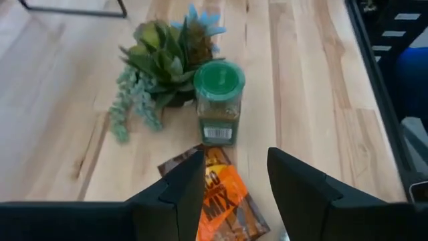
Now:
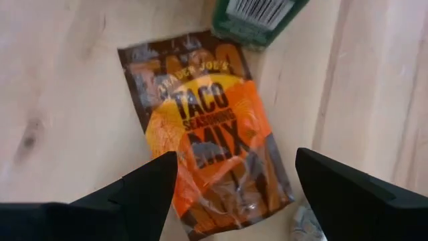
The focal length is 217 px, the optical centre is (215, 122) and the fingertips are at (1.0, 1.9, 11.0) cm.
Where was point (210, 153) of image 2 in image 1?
[213, 212]
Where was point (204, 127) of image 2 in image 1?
[208, 198]
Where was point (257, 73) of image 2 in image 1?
[234, 159]
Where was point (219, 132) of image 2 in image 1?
[216, 199]
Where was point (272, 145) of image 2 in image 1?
[249, 199]
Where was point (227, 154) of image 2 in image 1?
[223, 210]
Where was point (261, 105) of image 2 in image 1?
[239, 177]
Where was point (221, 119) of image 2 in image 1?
[217, 191]
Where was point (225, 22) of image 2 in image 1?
[207, 140]
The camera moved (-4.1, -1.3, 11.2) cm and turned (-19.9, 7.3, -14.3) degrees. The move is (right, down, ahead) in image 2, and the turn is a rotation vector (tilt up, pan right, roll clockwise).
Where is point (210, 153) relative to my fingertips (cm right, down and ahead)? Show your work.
In image 1: (213, 212)
Lens distortion: small
With the camera's turn undone = (213, 212) rotated by (19.9, -7.3, 14.3) degrees = (174, 127)
Disparity in x = 174 - 210 = -36 px
Pixels from centre = 174 - 215 = -41 px
Depth = (focal length * move right - pixels from centre * move ahead) / disparity = (217 * (-4.1) - (-41) * 11.2) / (-36) = (-889.7 - (-459.2)) / (-36) = -430.5 / (-36) = 12.0 cm
Right of the camera = (x - centre x) * depth / focal length = (210 - 215) * 12.0 / 217 = -0.3 cm
Down from the camera = (y - centre y) * depth / focal length = (153 - 122) * 12.0 / 217 = 1.7 cm
From the fingertips = (right, down, depth) - fingertips = (-0.3, 1.7, 12.0) - (1.0, 1.9, 11.0) = (-1.3, -0.2, 1.0) cm
If I closed now, would that point be between the fingertips? maybe
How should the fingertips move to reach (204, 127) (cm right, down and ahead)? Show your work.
In image 1: (208, 198)
Lens distortion: small
With the camera's turn undone = (208, 198) rotated by (19.9, -7.3, 14.3) degrees = (172, 114)
Disparity in x = 172 - 204 = -32 px
Pixels from centre = 172 - 215 = -43 px
Depth = (focal length * move right - pixels from centre * move ahead) / disparity = (217 * (-4.1) - (-43) * 11.2) / (-32) = (-889.7 - (-481.6)) / (-32) = -408.1 / (-32) = 12.8 cm
Right of the camera = (x - centre x) * depth / focal length = (204 - 215) * 12.8 / 217 = -0.6 cm
Down from the camera = (y - centre y) * depth / focal length = (127 - 122) * 12.8 / 217 = 0.3 cm
From the fingertips = (right, down, depth) - fingertips = (-0.6, 0.3, 12.8) - (1.0, 1.9, 11.0) = (-1.6, -1.6, 1.8) cm
If I closed now, would that point be between the fingertips? no
